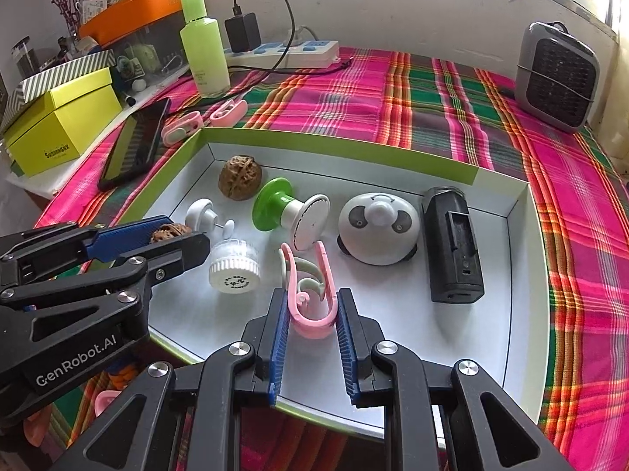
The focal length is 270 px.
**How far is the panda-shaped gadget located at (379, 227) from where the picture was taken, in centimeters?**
Looks like 13.5 cm.

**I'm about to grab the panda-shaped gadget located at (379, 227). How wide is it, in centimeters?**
4.5 cm or so.

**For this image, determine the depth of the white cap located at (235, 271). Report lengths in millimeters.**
About 124 mm.

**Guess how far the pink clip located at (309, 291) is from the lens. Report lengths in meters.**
0.121 m from the camera.

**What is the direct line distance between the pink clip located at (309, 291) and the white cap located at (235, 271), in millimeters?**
Roughly 37 mm in a straight line.

